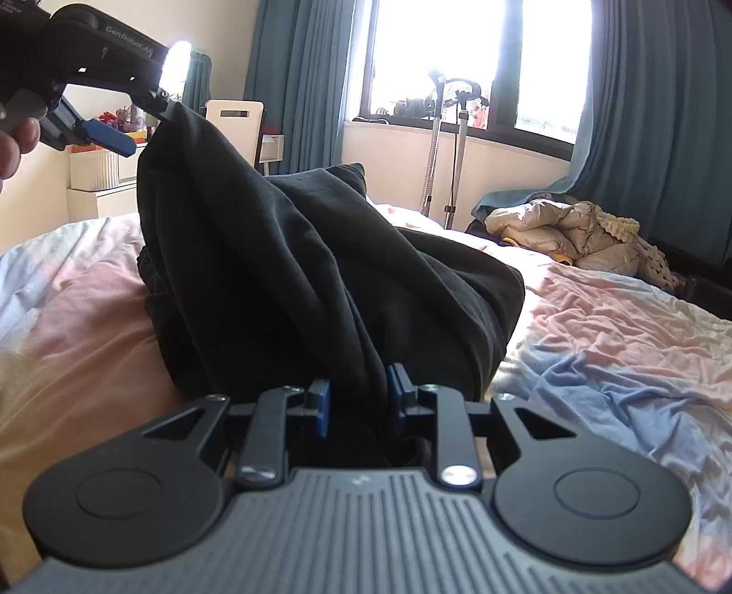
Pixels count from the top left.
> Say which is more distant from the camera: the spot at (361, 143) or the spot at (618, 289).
The spot at (361, 143)
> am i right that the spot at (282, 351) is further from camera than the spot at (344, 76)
Nope
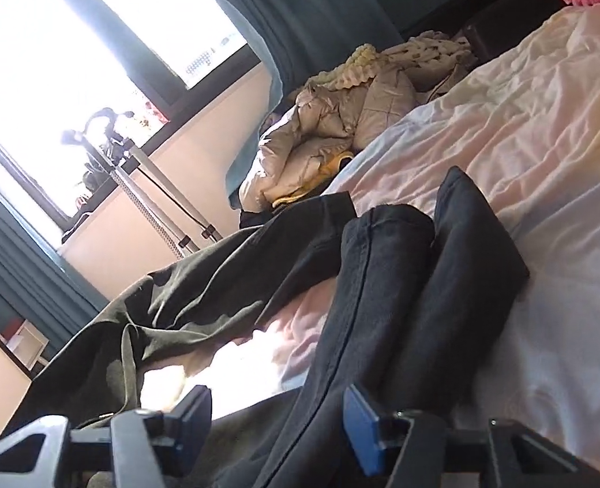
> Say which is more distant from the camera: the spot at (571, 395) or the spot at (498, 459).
The spot at (571, 395)
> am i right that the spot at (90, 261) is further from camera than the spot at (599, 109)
Yep
